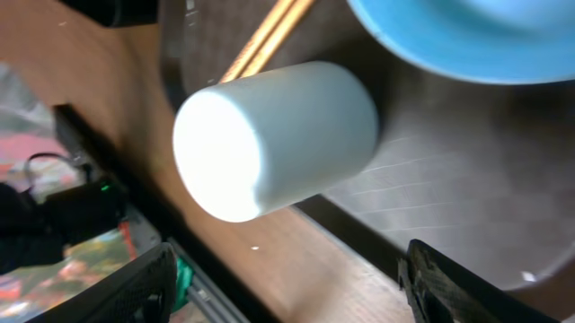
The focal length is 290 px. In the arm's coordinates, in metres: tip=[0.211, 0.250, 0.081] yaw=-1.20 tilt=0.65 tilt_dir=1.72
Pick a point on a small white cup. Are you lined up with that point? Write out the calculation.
Small white cup: pixel (276, 128)
Going straight down, the gripper lands at: (382, 183)
Error right in the picture ≈ -0.022 m
Error up in the picture ≈ 0.040 m
Picture right, in the arm's axes = (cos(yaw), sin(yaw)) = (cos(-1.20), sin(-1.20)) = (0.362, -0.932)
Picture up, in the arm's axes = (-sin(yaw), cos(yaw)) = (0.932, 0.362)
Move = error right * picture right + error up * picture up = -0.022 * (0.362, -0.932) + 0.040 * (0.932, 0.362) = (0.029, 0.035) m
Goal = tip + move = (0.211, 0.250) + (0.029, 0.035) = (0.240, 0.285) m
Length of the move = sqrt(0.029^2 + 0.035^2) = 0.045 m
Lined up (within 0.02 m)? 0.045 >= 0.02, so no
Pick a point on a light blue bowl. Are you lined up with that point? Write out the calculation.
Light blue bowl: pixel (496, 41)
Going straight down, the gripper lands at: (382, 183)
Error right in the picture ≈ 0.041 m
Error up in the picture ≈ 0.073 m
Picture right, in the arm's axes = (cos(yaw), sin(yaw)) = (cos(-1.20), sin(-1.20)) = (0.362, -0.932)
Picture up, in the arm's axes = (-sin(yaw), cos(yaw)) = (0.932, 0.362)
Move = error right * picture right + error up * picture up = 0.041 * (0.362, -0.932) + 0.073 * (0.932, 0.362) = (0.083, -0.012) m
Goal = tip + move = (0.211, 0.250) + (0.083, -0.012) = (0.294, 0.238) m
Length of the move = sqrt(0.083^2 + (-0.012)^2) = 0.084 m
Lined up (within 0.02 m)? 0.084 >= 0.02, so no
